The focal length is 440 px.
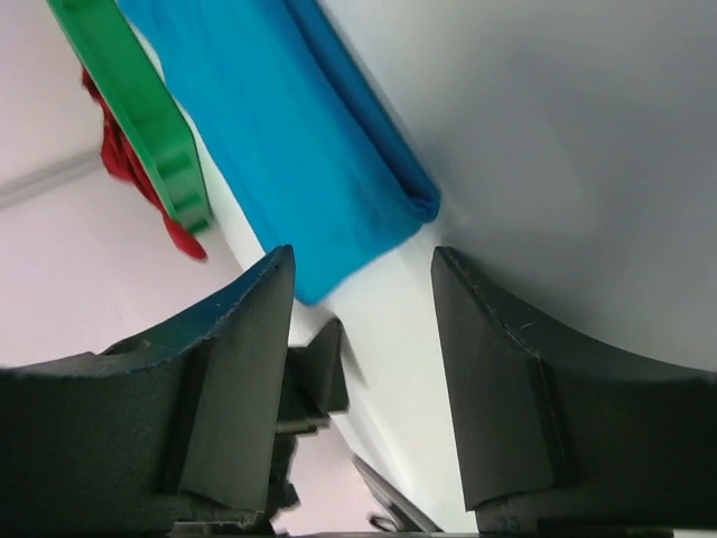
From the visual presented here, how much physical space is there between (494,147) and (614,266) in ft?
0.12

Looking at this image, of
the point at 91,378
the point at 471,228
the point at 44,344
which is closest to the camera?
the point at 91,378

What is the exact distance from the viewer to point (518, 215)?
102 millimetres

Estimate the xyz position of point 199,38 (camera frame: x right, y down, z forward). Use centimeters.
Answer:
(-7.9, -11.3, 20.9)

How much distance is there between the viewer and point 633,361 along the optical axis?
64mm

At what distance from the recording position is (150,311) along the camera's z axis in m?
0.80

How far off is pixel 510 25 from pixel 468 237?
0.05 meters

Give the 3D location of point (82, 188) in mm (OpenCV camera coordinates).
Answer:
(-533, -157, 821)

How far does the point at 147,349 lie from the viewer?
0.223ft

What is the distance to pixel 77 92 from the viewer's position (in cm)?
60.4

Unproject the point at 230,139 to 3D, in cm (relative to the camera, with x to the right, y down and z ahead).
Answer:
(-7.8, -7.7, 25.6)

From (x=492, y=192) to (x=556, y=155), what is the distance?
2.1 cm

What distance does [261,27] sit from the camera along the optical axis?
0.497 ft

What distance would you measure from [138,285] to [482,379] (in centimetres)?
83.3

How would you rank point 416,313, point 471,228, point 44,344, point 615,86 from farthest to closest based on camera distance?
point 44,344 → point 416,313 → point 471,228 → point 615,86

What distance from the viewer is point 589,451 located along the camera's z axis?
51mm

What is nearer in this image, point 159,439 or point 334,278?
point 159,439

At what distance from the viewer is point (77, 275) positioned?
775 mm

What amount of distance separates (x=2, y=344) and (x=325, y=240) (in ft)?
2.54

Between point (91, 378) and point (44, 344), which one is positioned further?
point (44, 344)

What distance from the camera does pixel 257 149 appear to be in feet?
0.73

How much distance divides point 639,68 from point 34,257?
0.93 m

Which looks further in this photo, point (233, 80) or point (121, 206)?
point (121, 206)
